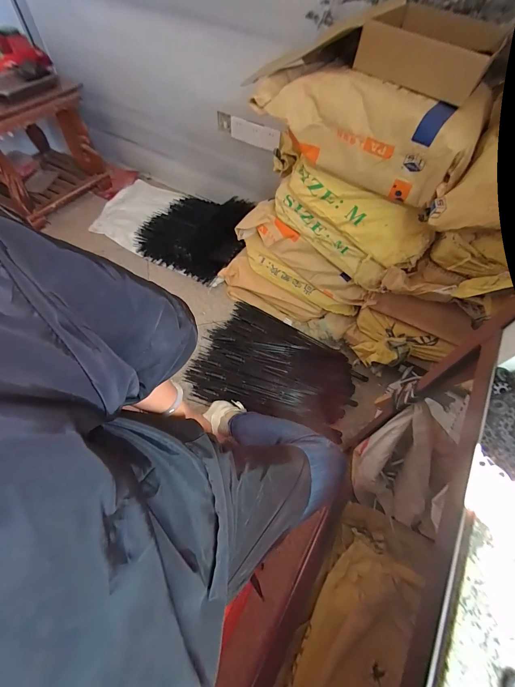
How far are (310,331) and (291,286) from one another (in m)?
0.224

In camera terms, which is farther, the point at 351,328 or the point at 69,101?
the point at 69,101

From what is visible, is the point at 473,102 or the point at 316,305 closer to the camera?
the point at 473,102

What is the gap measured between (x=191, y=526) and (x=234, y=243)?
54.66 inches

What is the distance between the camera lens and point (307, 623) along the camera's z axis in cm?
74.1

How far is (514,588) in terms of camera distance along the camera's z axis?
0.249 meters

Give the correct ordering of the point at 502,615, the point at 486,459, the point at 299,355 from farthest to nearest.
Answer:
the point at 299,355
the point at 486,459
the point at 502,615

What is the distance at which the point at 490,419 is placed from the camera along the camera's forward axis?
1.096 ft

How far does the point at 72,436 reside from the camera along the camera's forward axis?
15.1 cm

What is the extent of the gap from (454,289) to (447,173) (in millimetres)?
320

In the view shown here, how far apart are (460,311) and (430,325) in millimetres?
104

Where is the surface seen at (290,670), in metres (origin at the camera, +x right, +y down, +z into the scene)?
(0.078, 0.768, 0.699)

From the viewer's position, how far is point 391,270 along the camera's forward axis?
2.777 ft

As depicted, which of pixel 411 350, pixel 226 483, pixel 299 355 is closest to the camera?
pixel 226 483

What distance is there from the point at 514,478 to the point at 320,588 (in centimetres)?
69.4

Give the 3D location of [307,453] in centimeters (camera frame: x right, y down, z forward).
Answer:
(9.1, 19.7, 53.5)

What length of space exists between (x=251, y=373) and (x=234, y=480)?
738 mm

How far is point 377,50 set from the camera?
67.9 cm

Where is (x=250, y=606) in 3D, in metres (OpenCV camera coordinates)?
(-0.022, 0.768, 0.870)

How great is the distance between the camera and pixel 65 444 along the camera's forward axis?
5.75 inches

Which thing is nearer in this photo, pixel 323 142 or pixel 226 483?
pixel 226 483

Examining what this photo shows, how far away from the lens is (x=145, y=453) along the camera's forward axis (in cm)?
31.9

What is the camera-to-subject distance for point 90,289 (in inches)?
8.29
